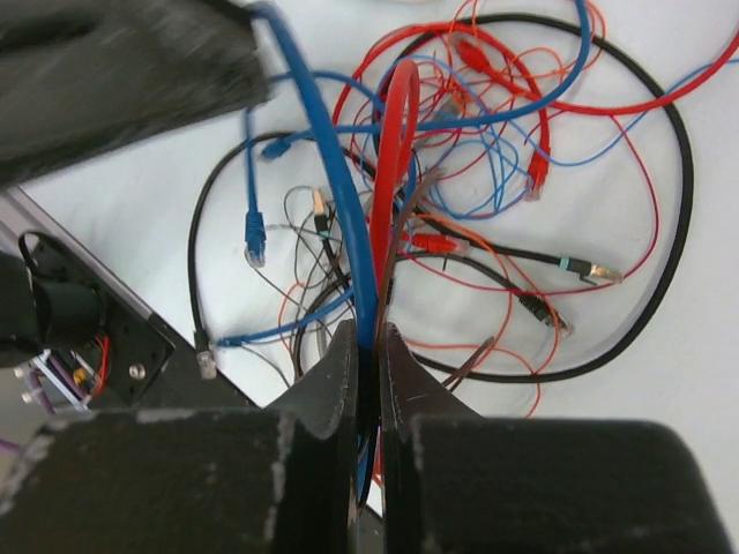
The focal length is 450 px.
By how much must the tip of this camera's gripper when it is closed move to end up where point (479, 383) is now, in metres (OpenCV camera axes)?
(0.082, 0.063, 0.196)

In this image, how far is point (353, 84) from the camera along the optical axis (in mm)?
380

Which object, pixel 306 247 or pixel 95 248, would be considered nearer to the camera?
pixel 306 247

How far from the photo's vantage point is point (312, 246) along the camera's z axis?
1.278 feet

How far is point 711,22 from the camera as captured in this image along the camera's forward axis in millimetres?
319

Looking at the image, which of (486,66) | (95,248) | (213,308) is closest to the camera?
(486,66)

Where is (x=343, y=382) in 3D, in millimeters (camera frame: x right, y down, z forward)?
(-6, 21, 92)

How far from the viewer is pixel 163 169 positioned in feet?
1.438

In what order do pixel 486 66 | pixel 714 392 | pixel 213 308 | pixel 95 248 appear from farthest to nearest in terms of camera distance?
pixel 95 248
pixel 213 308
pixel 486 66
pixel 714 392

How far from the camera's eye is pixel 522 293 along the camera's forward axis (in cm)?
33.2

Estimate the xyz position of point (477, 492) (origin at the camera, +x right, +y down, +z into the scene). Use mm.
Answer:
(7, 14, 30)

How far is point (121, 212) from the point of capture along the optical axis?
44.9cm

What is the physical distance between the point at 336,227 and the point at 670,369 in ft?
0.889

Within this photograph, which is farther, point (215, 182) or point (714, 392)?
point (215, 182)

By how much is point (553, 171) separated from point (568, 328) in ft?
0.389

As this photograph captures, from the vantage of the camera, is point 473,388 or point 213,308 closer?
point 473,388

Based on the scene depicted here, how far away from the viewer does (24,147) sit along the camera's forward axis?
9.0cm

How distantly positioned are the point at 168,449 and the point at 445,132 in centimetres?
36.3

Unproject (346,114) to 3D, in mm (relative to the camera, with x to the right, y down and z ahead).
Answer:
(-24, -142, 388)

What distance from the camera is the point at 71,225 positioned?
18.35 inches

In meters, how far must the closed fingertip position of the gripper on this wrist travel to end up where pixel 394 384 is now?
0.059

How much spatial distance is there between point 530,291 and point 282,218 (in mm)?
217

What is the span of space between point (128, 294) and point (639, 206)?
45.2 centimetres

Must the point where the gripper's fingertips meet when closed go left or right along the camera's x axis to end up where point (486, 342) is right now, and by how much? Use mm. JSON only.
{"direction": "right", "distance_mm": 86}

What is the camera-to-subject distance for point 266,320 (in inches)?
15.65

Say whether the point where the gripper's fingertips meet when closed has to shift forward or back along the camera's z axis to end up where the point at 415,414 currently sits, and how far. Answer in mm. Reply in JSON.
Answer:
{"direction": "back", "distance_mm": 74}

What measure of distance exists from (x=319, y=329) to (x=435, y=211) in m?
0.137
